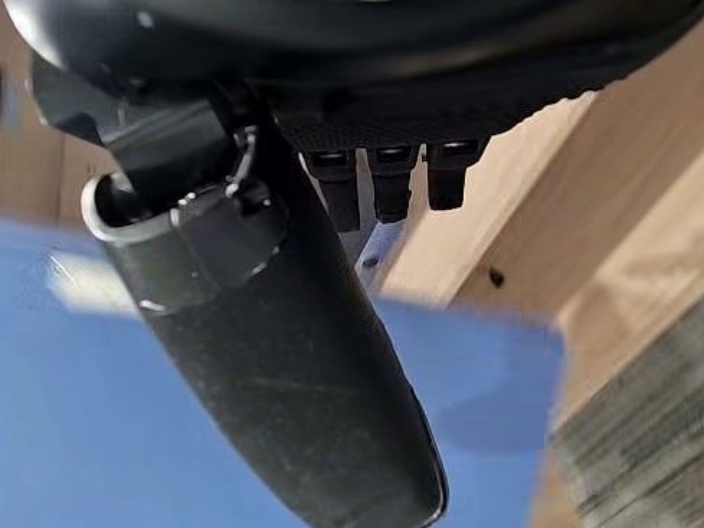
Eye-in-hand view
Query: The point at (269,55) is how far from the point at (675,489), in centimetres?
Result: around 82.5 cm
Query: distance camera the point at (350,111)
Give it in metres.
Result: around 0.065 m
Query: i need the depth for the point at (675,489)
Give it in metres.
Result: around 0.638 m
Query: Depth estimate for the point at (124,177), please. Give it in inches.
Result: around 2.4 in
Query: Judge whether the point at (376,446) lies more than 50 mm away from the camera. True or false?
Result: true
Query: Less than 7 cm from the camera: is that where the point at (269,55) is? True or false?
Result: true
